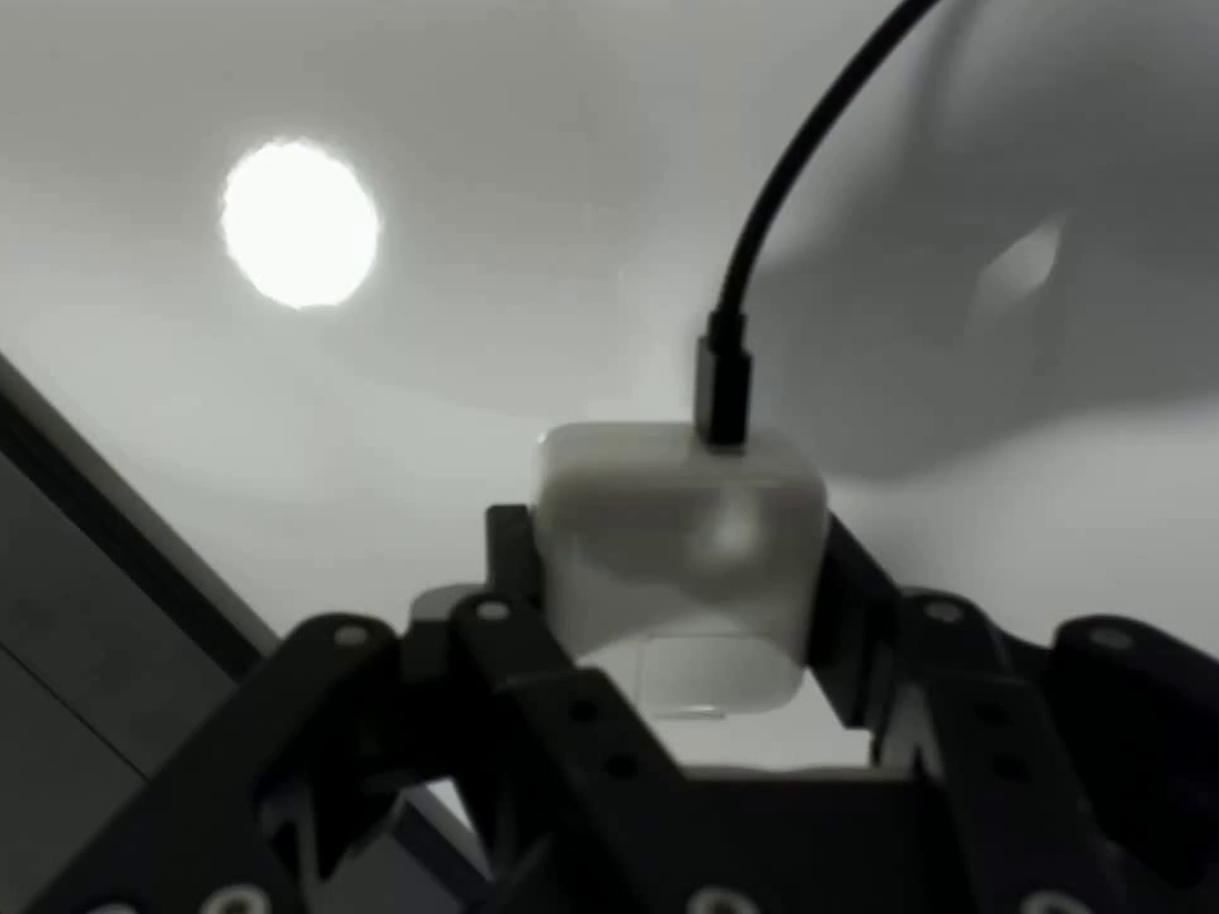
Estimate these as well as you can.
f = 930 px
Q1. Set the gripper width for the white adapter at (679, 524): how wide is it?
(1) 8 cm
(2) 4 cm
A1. (2) 4 cm

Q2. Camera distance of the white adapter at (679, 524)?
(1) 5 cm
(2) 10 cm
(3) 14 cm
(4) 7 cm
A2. (3) 14 cm

